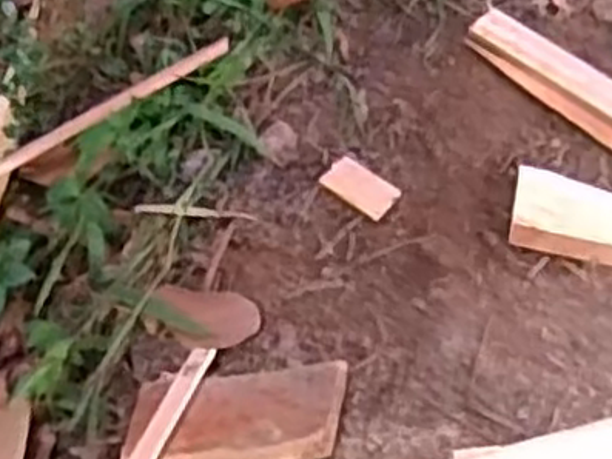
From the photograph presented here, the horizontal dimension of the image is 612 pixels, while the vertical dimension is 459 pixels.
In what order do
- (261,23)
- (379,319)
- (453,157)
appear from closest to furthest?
1. (379,319)
2. (453,157)
3. (261,23)

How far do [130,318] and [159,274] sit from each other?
4.9cm

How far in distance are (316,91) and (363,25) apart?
84 mm

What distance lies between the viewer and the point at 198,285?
0.95 m

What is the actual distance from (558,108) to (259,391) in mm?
382

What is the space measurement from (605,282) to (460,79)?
25.2 cm

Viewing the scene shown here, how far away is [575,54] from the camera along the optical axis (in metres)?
0.99

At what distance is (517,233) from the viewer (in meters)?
0.88

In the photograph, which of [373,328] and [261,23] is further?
[261,23]

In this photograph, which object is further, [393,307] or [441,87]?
[441,87]

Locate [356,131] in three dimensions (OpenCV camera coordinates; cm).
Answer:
(4.9, -9.4, 100.6)

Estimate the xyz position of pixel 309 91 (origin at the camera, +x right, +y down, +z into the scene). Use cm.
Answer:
(0.3, -13.6, 103.7)

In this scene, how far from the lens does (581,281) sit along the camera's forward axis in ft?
2.87

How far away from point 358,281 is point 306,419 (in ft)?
0.48

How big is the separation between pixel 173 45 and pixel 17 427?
426mm

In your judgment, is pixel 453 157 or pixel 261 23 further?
pixel 261 23

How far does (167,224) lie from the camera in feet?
3.32

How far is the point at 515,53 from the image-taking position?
99.3 centimetres

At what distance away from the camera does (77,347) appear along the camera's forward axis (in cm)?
96.9

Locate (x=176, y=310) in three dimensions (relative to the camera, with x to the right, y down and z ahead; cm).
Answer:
(-11.4, 7.1, 94.4)

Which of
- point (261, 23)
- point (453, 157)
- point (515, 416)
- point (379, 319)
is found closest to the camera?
point (515, 416)

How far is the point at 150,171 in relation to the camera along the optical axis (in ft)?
3.44

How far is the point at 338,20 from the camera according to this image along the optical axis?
104.7 cm
